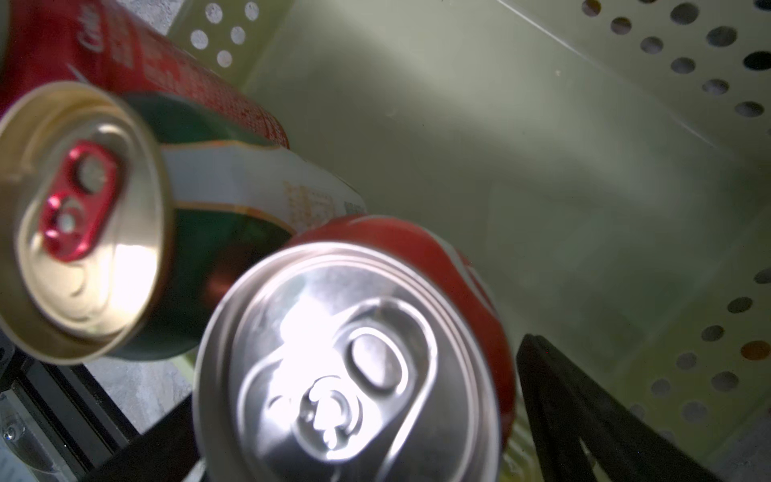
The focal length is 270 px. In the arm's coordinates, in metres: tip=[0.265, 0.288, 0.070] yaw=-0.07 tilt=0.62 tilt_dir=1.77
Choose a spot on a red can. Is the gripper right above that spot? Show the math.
Red can: pixel (84, 41)
Spot straight below the gripper: (410, 349)
Offset right in the picture ≈ -0.079 m
Offset up in the picture ≈ 0.097 m
Picture right, in the arm's axes = (cos(yaw), sin(yaw)) = (cos(-0.07), sin(-0.07)) = (0.998, -0.070)
Picture up, in the arm's axes = (-sin(yaw), cos(yaw)) = (0.070, 0.998)
Move = offset right * picture right + offset up * picture up = -0.079 * (0.998, -0.070) + 0.097 * (0.070, 0.998) = (-0.072, 0.102) m
New position = tip + move = (0.265, 0.288) + (-0.072, 0.102) = (0.193, 0.390) m
Length of the move = sqrt((-0.072)^2 + 0.102^2) = 0.125 m
Lined up (within 0.02 m)? 0.125 >= 0.02, so no
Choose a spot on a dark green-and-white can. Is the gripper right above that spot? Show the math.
Dark green-and-white can: pixel (148, 198)
Spot straight below the gripper: (410, 349)
Offset right in the picture ≈ -0.041 m
Offset up in the picture ≈ 0.052 m
Picture right, in the arm's axes = (cos(yaw), sin(yaw)) = (cos(-0.07), sin(-0.07)) = (0.998, -0.070)
Picture up, in the arm's axes = (-sin(yaw), cos(yaw)) = (0.070, 0.998)
Move = offset right * picture right + offset up * picture up = -0.041 * (0.998, -0.070) + 0.052 * (0.070, 0.998) = (-0.037, 0.055) m
New position = tip + move = (0.265, 0.288) + (-0.037, 0.055) = (0.228, 0.343) m
Length of the move = sqrt((-0.037)^2 + 0.055^2) = 0.066 m
Lined up (within 0.02 m)? 0.066 >= 0.02, so no
